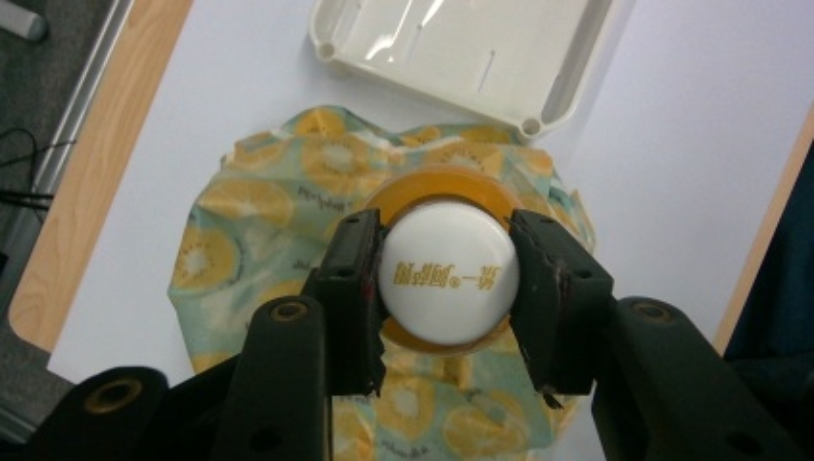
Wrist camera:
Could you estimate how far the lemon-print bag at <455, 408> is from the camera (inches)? 9.7 inches
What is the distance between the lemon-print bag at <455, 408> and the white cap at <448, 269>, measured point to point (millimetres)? 182 millimetres
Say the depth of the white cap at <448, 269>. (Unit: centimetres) 9.3 centimetres
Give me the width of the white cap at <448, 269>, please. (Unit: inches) 1.2 inches
